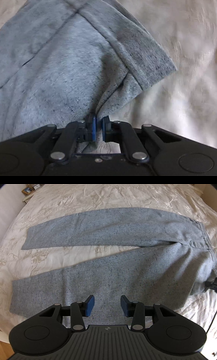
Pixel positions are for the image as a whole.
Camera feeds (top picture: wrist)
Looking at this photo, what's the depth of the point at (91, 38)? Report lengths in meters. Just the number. 0.178
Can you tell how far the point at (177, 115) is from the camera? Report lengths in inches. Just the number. 5.7
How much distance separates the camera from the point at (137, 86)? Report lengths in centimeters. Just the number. 13.6
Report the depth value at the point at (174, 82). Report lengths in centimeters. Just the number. 15.2
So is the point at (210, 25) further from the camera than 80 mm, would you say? yes
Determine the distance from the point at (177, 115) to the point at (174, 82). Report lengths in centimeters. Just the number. 3.8
